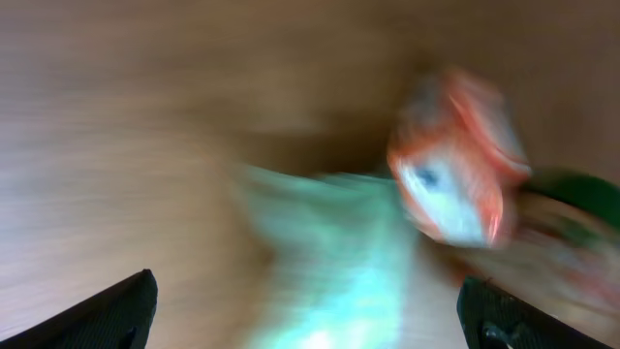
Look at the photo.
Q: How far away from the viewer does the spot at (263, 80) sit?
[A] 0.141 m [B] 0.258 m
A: [A]
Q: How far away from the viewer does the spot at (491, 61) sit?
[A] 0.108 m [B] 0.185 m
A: [B]
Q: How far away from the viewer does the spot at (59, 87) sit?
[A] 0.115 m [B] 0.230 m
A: [A]
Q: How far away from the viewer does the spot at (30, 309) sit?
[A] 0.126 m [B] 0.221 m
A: [A]
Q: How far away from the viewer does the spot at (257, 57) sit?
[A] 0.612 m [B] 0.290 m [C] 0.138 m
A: [C]
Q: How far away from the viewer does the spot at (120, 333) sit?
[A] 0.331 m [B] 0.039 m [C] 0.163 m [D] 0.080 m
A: [D]
